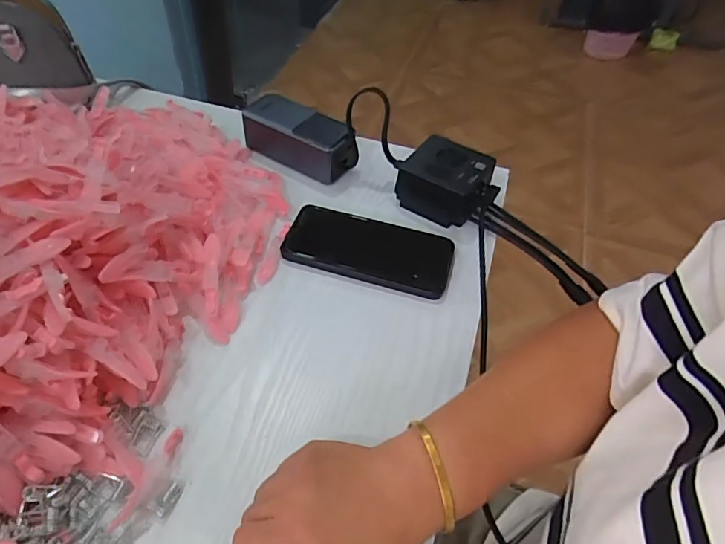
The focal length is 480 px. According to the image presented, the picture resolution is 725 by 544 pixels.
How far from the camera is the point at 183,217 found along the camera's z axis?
1.424ft

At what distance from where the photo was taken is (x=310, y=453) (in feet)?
0.993

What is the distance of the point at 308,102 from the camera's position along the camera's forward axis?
98.11 inches

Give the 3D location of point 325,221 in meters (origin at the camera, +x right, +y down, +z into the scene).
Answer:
(-0.039, -0.052, 0.496)

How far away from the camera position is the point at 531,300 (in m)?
1.414

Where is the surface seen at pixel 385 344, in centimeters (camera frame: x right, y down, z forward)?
(1.9, 6.3, 42.5)

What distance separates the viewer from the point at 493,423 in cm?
32.2

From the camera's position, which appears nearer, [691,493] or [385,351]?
[691,493]

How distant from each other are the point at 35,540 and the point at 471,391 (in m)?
0.296

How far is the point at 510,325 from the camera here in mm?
1418

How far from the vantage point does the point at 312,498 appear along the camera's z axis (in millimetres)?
270

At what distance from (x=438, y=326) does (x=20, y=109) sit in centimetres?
51.4

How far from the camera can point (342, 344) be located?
0.422 m

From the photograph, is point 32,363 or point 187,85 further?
point 187,85

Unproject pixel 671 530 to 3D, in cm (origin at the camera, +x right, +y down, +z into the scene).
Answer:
(12.9, 10.9, 21.8)

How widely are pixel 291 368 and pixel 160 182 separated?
223mm

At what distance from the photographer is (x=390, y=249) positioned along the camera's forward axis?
477 millimetres

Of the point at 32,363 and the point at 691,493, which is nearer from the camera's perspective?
the point at 691,493

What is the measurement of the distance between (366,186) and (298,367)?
0.242m

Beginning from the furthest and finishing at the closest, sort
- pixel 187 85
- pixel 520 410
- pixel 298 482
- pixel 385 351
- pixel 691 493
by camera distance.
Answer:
pixel 187 85 > pixel 385 351 > pixel 520 410 > pixel 298 482 > pixel 691 493

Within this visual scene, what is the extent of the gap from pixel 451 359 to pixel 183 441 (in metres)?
0.223

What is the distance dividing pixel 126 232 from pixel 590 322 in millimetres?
365

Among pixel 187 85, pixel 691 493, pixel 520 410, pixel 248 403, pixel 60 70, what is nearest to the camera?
pixel 691 493
